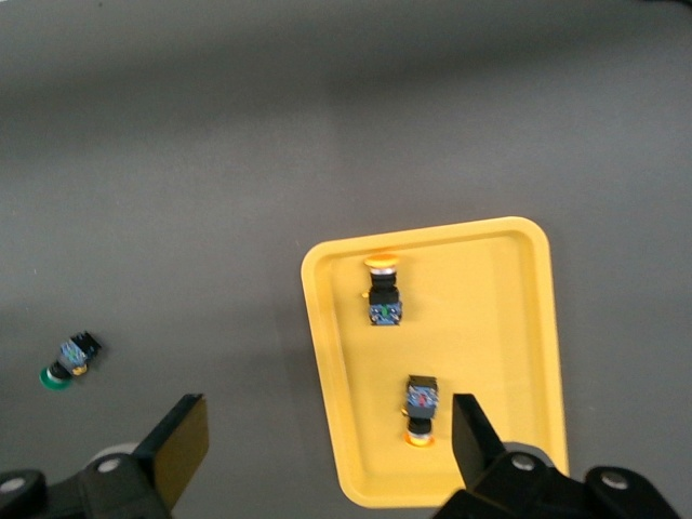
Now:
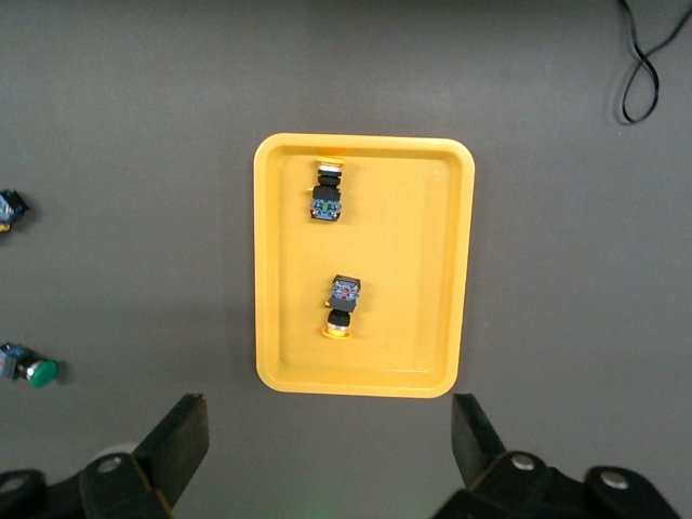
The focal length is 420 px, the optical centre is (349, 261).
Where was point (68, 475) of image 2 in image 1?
on the gripper
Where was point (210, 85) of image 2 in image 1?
[245, 202]
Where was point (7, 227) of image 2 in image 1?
[84, 369]
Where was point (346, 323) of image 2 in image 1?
[428, 430]
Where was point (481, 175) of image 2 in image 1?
[556, 245]
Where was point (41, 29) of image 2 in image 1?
[86, 180]
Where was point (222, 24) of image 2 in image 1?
[246, 139]
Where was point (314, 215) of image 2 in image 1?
[374, 321]
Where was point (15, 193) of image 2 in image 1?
[87, 334]
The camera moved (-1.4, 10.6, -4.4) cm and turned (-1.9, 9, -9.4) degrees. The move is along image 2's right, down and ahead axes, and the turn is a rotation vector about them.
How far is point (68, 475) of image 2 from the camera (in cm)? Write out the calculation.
Match in image 1: it moves with the camera, so can't triangulate
Estimated depth ≈ 63.2 cm
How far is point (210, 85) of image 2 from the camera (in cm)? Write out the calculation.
Match in image 1: (245, 202)
Lens distortion: small
Corrected for the turn = (245, 202) rotated by (1.9, -9, 9.4) degrees = (184, 162)
Disparity in y = 162 - 85 = 77 px
Pixels from centre = 162 - 261 = -99 px
Depth = (focal length * move down - pixels from centre * move ahead) / disparity = (420 * 10.6 - (-99) * (-4.4)) / 77 = (4452 - 435.6) / 77 = 4016.4 / 77 = 52.2 cm
